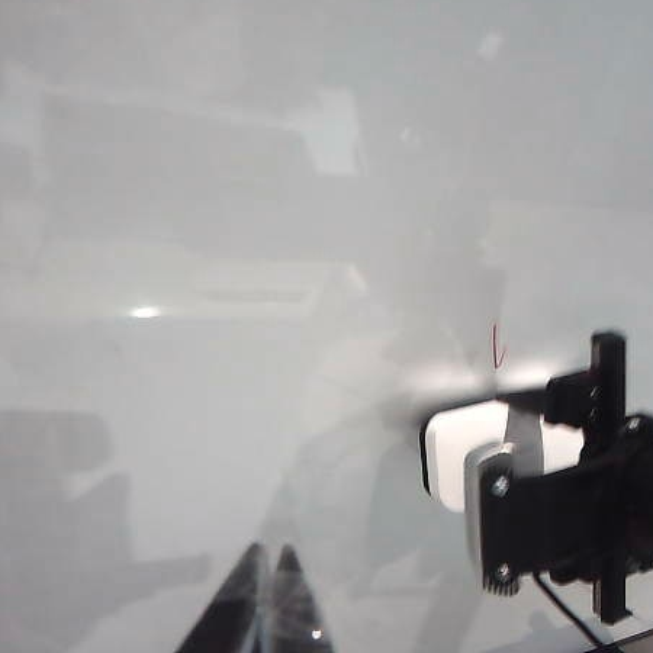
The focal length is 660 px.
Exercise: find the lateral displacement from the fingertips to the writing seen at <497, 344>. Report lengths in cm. 11.2 centimeters right.
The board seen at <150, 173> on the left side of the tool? Yes.
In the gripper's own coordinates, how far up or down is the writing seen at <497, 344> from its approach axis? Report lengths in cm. 15.2 centimeters down.
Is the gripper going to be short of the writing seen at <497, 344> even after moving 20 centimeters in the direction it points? Yes.
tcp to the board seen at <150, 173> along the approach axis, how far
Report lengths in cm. ~22.0 centimeters.
